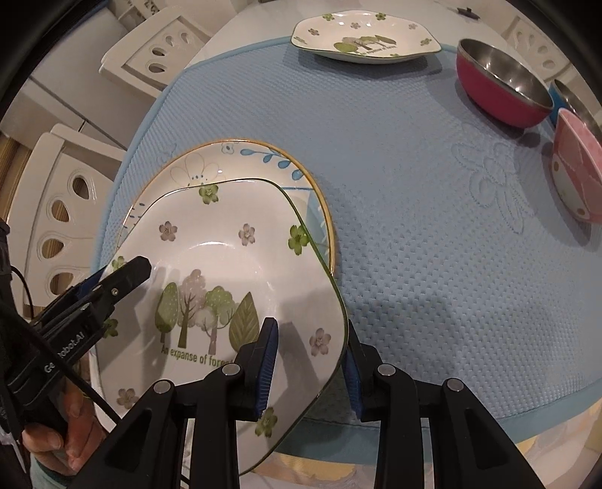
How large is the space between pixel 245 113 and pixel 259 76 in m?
0.074

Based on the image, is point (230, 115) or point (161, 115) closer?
point (230, 115)

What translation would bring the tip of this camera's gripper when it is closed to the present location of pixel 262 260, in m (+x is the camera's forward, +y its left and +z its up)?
(0.016, 0.027, 0.041)

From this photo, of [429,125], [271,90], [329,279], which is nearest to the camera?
[329,279]

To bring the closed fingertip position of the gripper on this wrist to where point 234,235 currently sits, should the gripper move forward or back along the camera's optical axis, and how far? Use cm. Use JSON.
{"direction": "forward", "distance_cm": 2.5}

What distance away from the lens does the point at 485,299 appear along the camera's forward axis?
126mm

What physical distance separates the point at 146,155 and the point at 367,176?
0.273 metres

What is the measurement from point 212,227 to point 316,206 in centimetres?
7.9

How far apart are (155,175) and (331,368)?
0.671ft

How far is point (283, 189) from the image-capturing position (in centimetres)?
14.1

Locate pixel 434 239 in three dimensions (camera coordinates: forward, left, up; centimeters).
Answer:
(14.1, -9.1, 1.9)

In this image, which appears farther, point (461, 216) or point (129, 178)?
point (129, 178)

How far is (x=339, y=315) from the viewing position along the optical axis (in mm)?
97

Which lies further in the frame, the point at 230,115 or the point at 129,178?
the point at 129,178

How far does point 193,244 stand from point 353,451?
0.195 meters

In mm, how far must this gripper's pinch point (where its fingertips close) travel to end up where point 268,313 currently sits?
24

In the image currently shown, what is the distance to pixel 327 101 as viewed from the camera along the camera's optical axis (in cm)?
18.0

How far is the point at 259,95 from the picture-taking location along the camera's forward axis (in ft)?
0.655

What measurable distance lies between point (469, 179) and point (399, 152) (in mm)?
63

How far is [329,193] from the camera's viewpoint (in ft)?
0.532

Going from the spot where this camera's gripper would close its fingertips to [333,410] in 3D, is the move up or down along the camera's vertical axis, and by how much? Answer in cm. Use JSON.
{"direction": "down", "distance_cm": 6.1}

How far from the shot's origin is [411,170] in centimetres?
15.3

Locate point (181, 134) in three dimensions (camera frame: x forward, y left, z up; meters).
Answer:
(0.215, 0.144, 0.158)

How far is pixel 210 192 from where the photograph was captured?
149 mm

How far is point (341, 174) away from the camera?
16.3 cm

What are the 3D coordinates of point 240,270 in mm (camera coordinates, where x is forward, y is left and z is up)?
(151, 42, -2)

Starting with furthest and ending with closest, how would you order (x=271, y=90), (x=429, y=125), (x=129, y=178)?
(x=129, y=178) → (x=271, y=90) → (x=429, y=125)
